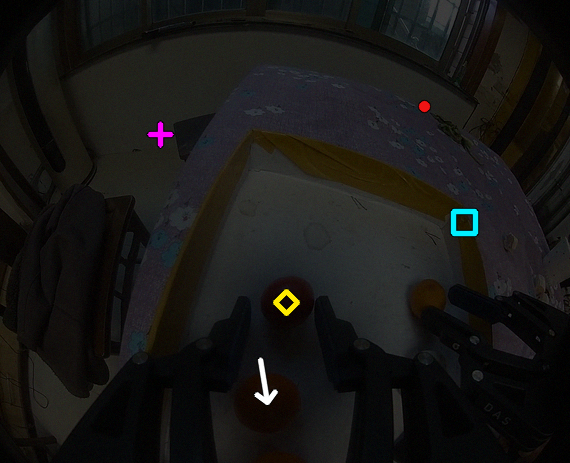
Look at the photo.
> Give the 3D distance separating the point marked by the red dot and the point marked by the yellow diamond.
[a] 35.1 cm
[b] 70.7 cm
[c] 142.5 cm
c
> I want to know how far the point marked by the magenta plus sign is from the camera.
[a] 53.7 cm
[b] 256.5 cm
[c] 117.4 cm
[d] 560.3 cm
c
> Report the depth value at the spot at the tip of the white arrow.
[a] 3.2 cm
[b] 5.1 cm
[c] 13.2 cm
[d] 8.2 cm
d
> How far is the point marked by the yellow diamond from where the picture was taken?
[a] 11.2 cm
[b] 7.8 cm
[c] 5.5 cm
a
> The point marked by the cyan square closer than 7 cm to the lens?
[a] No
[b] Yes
a
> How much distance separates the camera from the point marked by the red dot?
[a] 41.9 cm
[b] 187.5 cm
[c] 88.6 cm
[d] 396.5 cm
c
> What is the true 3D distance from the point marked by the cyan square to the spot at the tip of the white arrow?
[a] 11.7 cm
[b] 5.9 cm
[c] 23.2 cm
c
